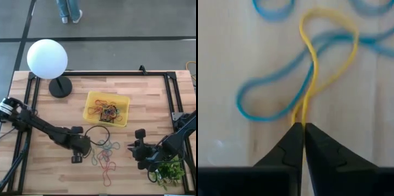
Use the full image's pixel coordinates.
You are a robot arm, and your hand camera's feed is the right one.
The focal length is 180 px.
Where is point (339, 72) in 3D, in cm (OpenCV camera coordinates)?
(2.9, -1.7, 12.1)

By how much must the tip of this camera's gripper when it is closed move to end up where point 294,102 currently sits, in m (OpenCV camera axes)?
(-0.006, -0.017, 0.011)

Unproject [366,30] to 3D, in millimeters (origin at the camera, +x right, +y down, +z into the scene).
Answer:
(47, -45, 120)

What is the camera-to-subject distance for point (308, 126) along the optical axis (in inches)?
3.97

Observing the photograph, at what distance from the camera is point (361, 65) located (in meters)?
0.121

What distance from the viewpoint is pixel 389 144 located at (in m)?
0.125

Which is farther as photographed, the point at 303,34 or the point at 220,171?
the point at 303,34

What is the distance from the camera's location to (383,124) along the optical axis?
0.124 metres

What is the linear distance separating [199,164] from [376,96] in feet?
0.432

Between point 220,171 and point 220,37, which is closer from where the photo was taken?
point 220,171

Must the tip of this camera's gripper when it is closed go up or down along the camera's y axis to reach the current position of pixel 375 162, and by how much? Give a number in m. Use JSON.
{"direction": "down", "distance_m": 0.025}

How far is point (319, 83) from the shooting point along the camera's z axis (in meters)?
0.120

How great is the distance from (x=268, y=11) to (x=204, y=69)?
59 millimetres

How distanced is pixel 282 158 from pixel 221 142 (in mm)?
74

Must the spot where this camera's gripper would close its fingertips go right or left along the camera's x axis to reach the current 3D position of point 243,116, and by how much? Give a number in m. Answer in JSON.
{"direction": "left", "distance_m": 0.041}

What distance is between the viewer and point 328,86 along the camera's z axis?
0.121 m

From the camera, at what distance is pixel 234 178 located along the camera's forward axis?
34mm

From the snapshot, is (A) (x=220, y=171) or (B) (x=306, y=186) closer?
(A) (x=220, y=171)

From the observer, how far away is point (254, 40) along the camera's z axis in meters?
0.117

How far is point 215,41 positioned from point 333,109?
3.64 inches

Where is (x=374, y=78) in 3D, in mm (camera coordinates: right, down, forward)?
(53, -14, 122)

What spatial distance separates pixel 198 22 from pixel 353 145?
135 mm

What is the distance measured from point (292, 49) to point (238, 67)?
0.127 ft

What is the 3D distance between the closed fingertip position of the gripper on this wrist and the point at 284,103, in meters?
0.023

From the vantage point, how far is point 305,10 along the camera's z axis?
11.8cm
